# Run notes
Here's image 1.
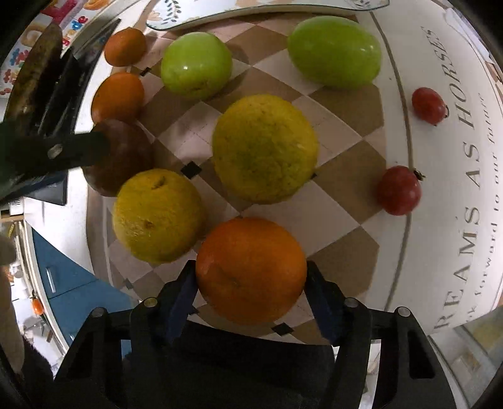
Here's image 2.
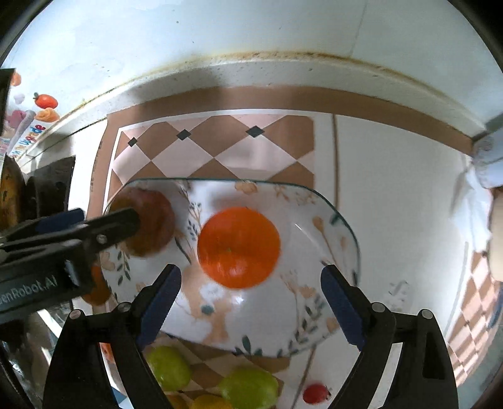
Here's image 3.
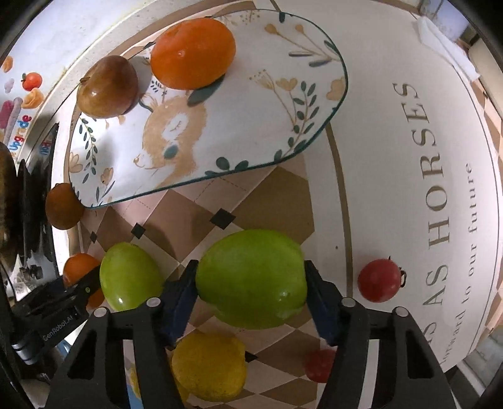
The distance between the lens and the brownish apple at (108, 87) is 10.2 cm.
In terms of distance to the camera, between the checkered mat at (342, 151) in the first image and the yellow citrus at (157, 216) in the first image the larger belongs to the checkered mat.
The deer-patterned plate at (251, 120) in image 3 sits 12.1 cm from the camera.
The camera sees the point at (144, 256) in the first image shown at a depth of 8.9 cm.
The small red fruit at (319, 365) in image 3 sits 10.4 cm from the camera.
